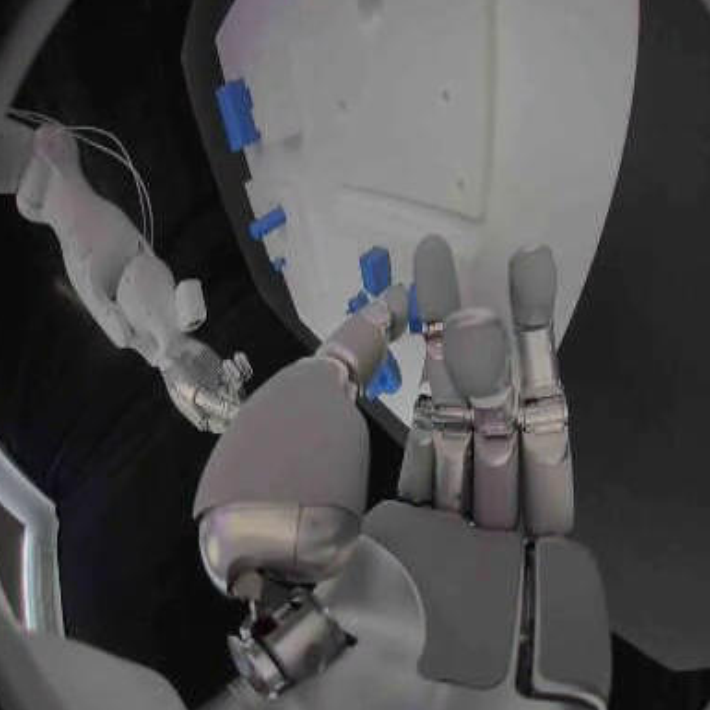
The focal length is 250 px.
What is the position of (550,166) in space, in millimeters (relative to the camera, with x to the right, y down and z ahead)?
(63, -51, 57)

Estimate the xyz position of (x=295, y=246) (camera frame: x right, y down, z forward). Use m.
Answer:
(-0.062, -0.089, 0.247)

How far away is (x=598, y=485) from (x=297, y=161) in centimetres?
27.8

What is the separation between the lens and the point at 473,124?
66 millimetres

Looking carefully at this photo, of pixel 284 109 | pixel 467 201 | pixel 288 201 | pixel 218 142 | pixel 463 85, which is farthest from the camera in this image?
pixel 218 142

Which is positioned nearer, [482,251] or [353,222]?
[482,251]

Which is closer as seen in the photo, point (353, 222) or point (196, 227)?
point (353, 222)

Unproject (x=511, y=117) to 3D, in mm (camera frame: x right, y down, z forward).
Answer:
(50, -65, 58)

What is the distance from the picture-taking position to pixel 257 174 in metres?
0.24

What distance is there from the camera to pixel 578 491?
0.11 meters

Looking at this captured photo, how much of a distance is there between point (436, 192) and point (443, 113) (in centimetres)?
2.8

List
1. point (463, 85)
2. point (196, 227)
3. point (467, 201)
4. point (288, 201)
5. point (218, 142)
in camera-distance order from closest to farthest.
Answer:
point (463, 85) → point (467, 201) → point (288, 201) → point (218, 142) → point (196, 227)

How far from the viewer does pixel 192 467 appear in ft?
2.48

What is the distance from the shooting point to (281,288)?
1.390 ft

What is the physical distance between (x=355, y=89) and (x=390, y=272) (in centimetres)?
8.6

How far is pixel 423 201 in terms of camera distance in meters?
0.10

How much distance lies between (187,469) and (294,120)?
947 millimetres

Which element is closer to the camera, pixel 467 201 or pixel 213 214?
pixel 467 201

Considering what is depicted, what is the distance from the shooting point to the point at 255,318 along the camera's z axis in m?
1.10

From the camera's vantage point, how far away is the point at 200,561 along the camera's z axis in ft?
1.90

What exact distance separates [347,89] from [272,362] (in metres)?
0.90

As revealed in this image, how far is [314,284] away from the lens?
261 millimetres

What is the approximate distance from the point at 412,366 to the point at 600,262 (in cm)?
15.9
